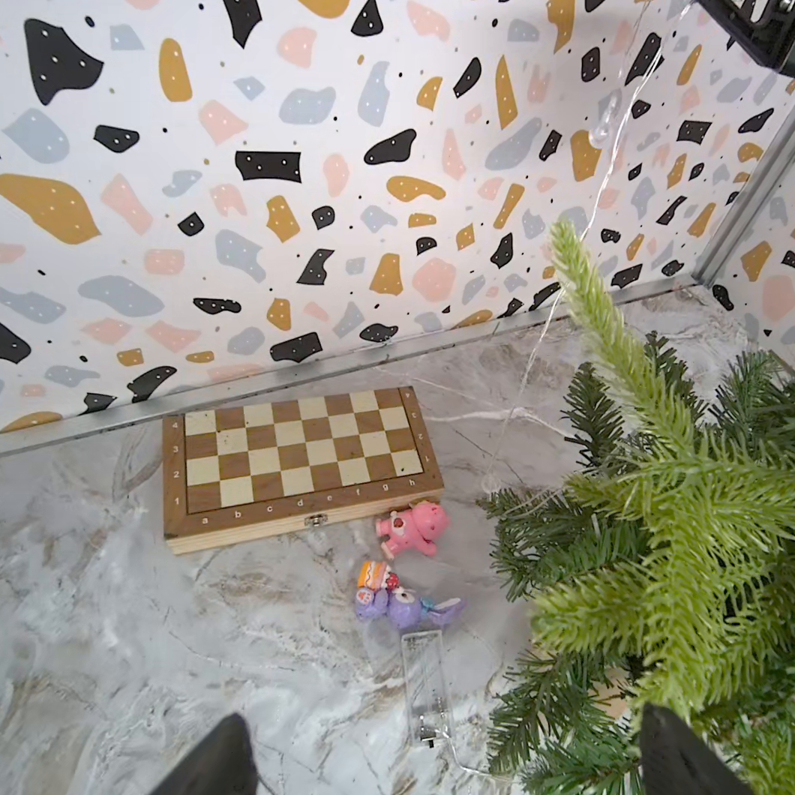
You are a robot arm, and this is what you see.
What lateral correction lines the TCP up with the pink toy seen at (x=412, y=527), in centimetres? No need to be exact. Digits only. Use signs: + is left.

4

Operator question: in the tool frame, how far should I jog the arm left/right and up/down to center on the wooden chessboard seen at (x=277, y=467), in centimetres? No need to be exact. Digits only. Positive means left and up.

16, -13

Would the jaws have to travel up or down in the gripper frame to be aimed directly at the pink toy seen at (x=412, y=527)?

down

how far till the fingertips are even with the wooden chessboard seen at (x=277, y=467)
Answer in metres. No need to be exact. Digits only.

0.34

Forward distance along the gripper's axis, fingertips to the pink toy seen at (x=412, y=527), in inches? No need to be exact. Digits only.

12

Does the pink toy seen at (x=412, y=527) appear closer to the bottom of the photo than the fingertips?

no

